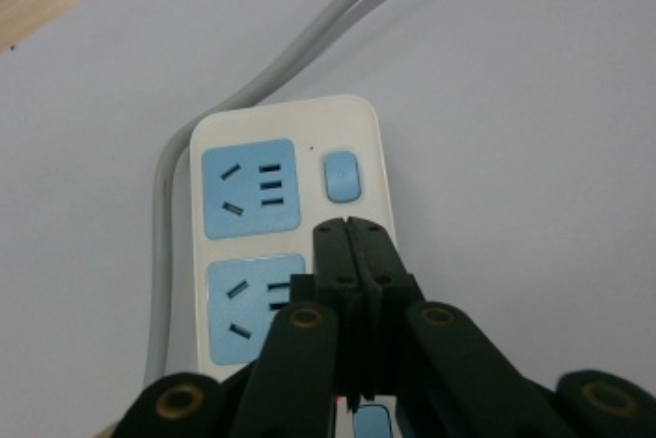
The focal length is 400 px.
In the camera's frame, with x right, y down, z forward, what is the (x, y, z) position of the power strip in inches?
(-0.3, -0.9, 5.7)
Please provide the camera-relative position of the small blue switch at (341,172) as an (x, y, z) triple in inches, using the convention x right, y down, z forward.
(0.4, -0.7, 5.6)
